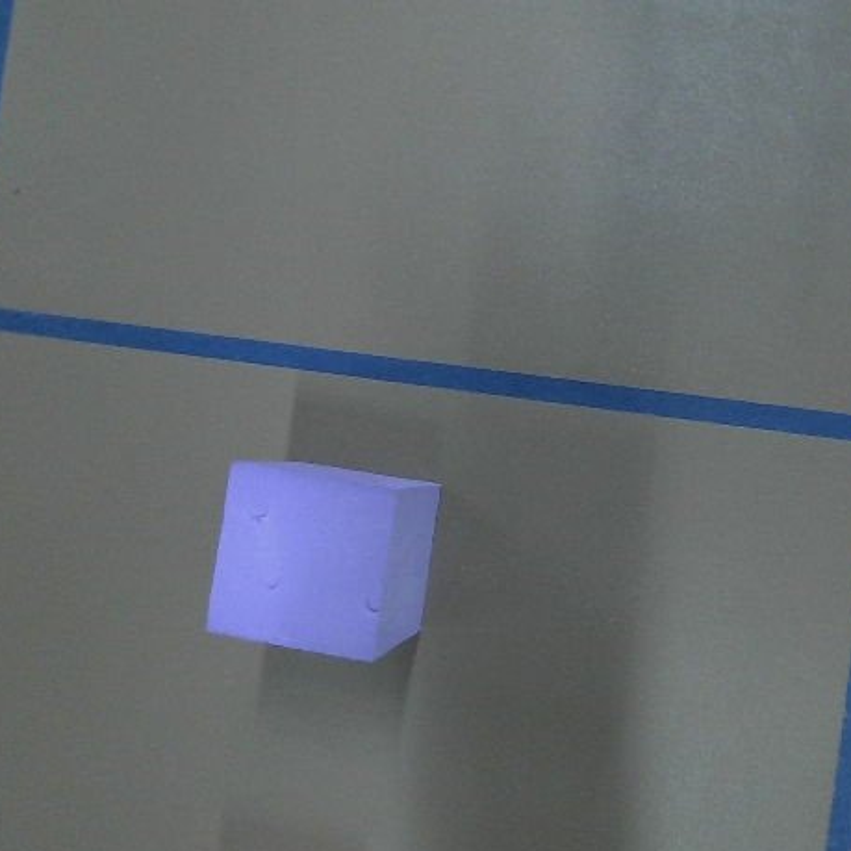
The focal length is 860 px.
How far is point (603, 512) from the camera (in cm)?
34.5
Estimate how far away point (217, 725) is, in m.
0.362
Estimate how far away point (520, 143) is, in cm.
35.2
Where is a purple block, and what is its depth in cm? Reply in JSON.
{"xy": [325, 546], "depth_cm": 29.6}
